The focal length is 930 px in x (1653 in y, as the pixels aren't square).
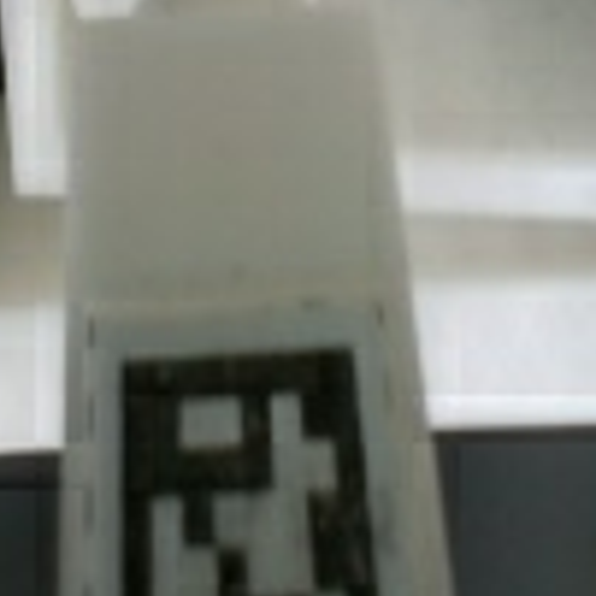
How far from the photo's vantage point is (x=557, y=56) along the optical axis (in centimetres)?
15.6

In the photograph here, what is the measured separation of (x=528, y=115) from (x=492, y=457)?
7.6 centimetres

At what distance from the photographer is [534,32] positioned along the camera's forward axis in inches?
6.20

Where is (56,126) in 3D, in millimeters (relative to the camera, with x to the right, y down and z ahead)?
(-37, -15, 139)

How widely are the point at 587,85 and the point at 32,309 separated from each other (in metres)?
0.09

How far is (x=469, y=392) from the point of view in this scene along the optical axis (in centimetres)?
15.8

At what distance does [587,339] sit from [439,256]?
0.085 feet

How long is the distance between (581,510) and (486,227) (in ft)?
0.31

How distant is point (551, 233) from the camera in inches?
5.86

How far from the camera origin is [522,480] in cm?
22.1

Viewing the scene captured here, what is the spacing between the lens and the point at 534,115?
0.15 m

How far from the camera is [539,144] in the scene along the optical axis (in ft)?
0.48

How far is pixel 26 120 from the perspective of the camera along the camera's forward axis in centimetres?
13.8

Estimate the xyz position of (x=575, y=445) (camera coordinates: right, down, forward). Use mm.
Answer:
(61, 18, 217)

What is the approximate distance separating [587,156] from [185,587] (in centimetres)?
9.5

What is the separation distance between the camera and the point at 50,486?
0.21m

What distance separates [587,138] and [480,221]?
0.69 inches

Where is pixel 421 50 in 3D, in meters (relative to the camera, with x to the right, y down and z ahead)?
(0.020, -0.023, 0.154)
